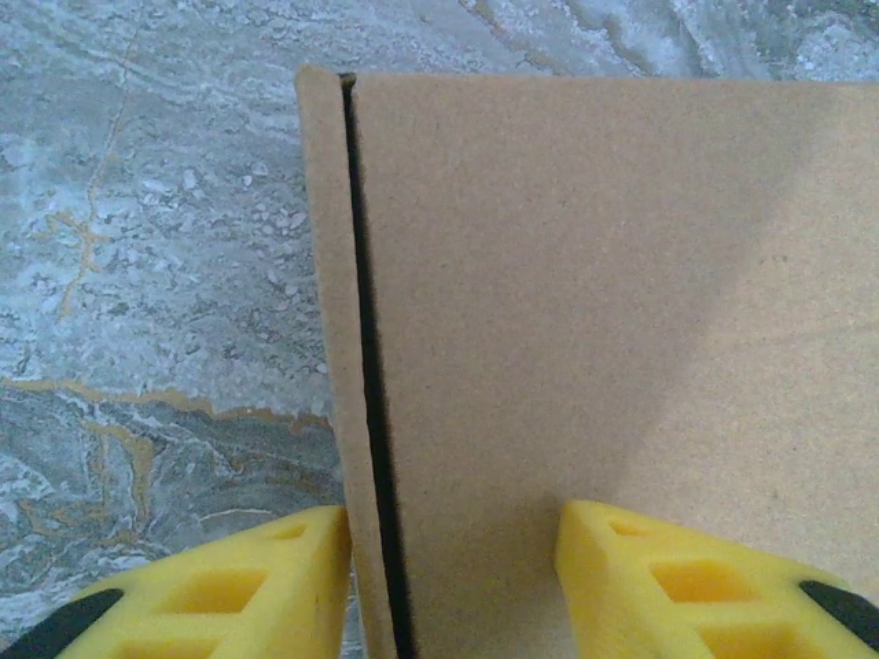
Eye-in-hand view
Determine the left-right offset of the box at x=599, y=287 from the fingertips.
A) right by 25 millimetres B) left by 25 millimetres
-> A
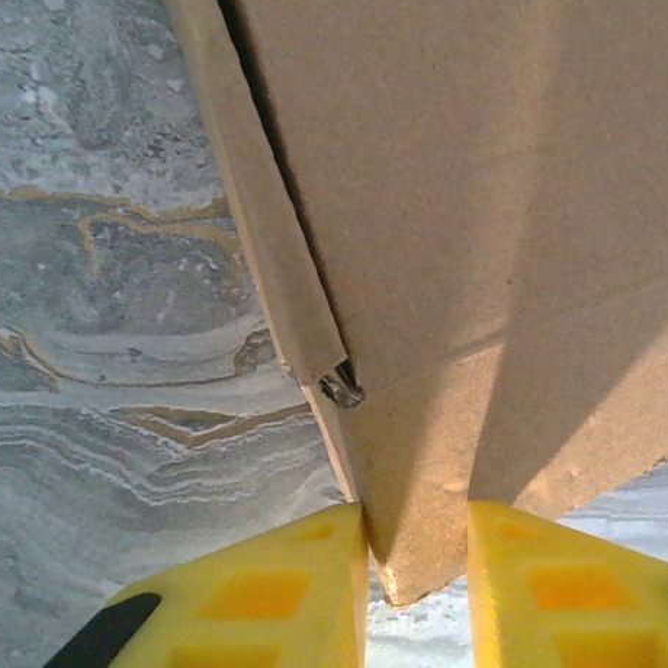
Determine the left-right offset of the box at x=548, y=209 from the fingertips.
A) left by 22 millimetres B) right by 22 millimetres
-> B
